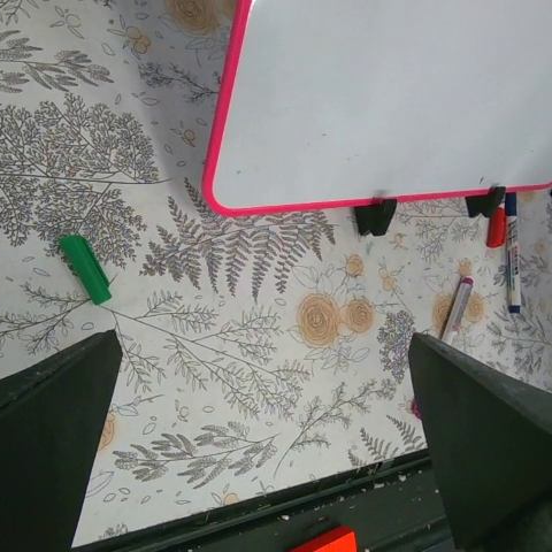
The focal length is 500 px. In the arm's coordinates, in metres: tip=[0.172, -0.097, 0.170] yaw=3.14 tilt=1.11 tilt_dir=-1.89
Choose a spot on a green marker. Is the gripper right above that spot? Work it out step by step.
Green marker: pixel (75, 246)
Where the gripper would land: (114, 347)
Error right in the image ≈ -0.027 m
Error up in the image ≈ 0.055 m
Image right, in the arm's axes = (cos(yaw), sin(yaw)) = (cos(3.14), sin(3.14)) = (-1.000, 0.002)
Image up, in the arm's axes = (-sin(yaw), cos(yaw)) = (-0.002, -1.000)
Move = error right × image right + error up × image up = -0.027 × (-1.000, 0.002) + 0.055 × (-0.002, -1.000) = (0.027, -0.055) m
Goal = tip + move = (0.172, -0.097) + (0.027, -0.055) = (0.199, -0.152) m
Length of the move = √(0.027² + (-0.055)²) = 0.061 m
Lined up (within 0.02 m)? 0.061 ≥ 0.02, so no
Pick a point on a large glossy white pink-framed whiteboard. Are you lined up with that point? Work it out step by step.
Large glossy white pink-framed whiteboard: pixel (397, 98)
Where the gripper would land: (114, 347)
Error right in the image ≈ 0.153 m
Error up in the image ≈ 0.162 m
Image right, in the arm's axes = (cos(yaw), sin(yaw)) = (cos(3.14), sin(3.14)) = (-1.000, 0.002)
Image up, in the arm's axes = (-sin(yaw), cos(yaw)) = (-0.002, -1.000)
Move = error right × image right + error up × image up = 0.153 × (-1.000, 0.002) + 0.162 × (-0.002, -1.000) = (-0.153, -0.162) m
Goal = tip + move = (0.172, -0.097) + (-0.153, -0.162) = (0.019, -0.259) m
Length of the move = √((-0.153)² + (-0.162)²) = 0.223 m
Lined up (within 0.02 m)? 0.223 ≥ 0.02, so no
